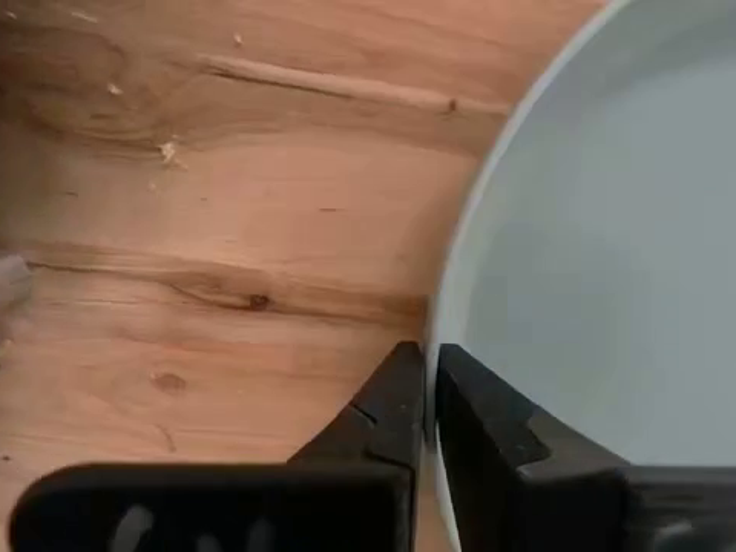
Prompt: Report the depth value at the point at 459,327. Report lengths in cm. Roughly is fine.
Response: approximately 11 centimeters

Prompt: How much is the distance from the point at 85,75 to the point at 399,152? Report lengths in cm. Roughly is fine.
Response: approximately 7 centimeters

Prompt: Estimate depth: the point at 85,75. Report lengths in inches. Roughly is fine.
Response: approximately 4 inches

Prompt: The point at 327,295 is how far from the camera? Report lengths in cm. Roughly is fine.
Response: approximately 13 centimeters

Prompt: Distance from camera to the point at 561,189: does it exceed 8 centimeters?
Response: yes

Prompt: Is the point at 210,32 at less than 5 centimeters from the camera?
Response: no

